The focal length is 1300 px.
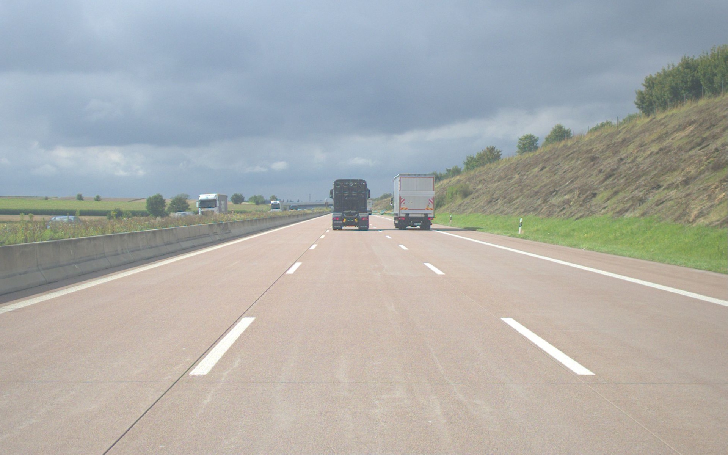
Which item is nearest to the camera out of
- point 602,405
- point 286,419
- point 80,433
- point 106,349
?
point 80,433

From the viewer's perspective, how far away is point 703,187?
61.3 m

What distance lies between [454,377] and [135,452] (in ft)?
14.0

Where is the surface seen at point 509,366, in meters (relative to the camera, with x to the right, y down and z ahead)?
(1.42, 1.37, 12.54)

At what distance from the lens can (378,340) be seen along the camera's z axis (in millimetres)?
14795

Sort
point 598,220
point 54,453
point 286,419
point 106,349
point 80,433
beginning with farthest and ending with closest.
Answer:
1. point 598,220
2. point 106,349
3. point 286,419
4. point 80,433
5. point 54,453

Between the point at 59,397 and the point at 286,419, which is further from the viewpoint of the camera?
the point at 59,397

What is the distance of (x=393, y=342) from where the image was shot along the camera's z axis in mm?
14596

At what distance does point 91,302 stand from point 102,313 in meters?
2.26

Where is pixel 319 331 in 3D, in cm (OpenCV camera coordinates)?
(-51, 131, 1573)

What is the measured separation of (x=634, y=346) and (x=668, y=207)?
4938 cm

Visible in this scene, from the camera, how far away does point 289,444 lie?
8334mm

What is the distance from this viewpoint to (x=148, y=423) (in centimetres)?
912

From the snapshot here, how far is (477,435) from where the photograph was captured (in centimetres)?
876

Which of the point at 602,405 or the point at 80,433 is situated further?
the point at 602,405

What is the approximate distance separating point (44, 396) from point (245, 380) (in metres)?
1.81

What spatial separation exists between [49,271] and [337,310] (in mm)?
8604

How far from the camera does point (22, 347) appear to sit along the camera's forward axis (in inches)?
545

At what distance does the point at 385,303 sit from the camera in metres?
20.4

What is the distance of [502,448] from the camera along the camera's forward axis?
8291 millimetres

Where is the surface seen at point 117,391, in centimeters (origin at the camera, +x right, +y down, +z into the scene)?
(-201, 138, 1070)

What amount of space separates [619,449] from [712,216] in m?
46.2

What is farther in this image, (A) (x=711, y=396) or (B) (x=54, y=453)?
(A) (x=711, y=396)
